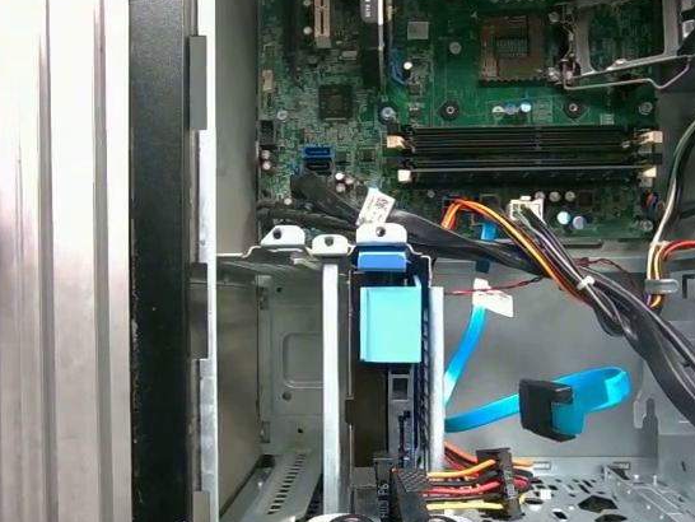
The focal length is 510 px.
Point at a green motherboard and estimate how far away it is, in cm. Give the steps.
Position in the image: (471, 49)
Edges: (260, 112), (654, 112)
Span in the image = 654 - 260 = 394 px
True span: about 24.3 cm
Depth = focal length * true span / span in the image = 510 * 24.3 / 394 = 31.5 cm
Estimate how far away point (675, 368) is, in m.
0.210
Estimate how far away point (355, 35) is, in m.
0.314
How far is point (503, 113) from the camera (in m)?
0.311
